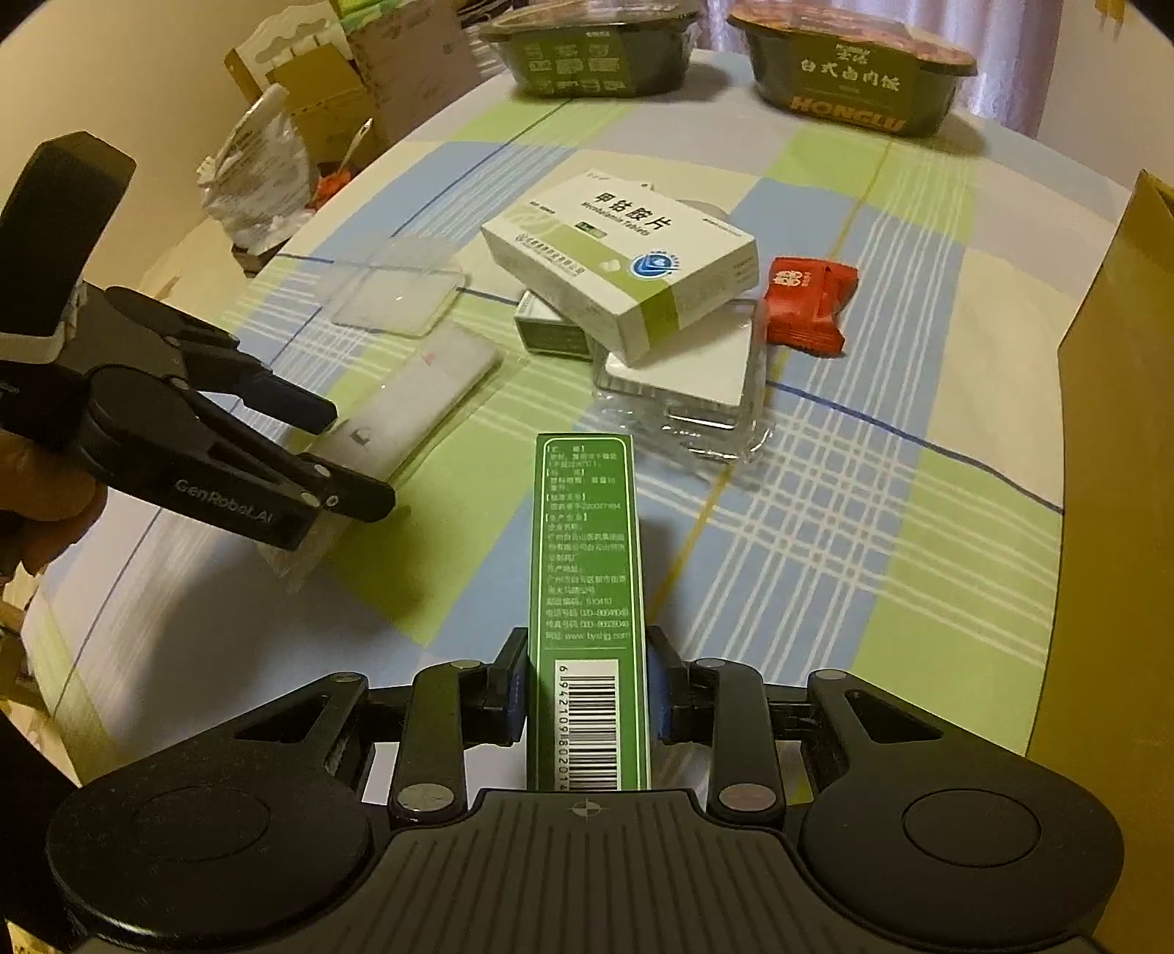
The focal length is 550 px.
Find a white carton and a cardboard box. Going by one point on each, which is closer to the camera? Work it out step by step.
White carton: at (617, 256), depth ≈ 20.3 cm
Cardboard box: at (588, 680), depth ≈ 11.9 cm
Comparison: 11.9 < 20.3
Closer to the camera: cardboard box
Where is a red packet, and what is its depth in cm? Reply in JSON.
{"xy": [808, 293], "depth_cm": 23.4}
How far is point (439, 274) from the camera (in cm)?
31.0
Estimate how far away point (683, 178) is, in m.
0.315
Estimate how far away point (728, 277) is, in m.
0.199
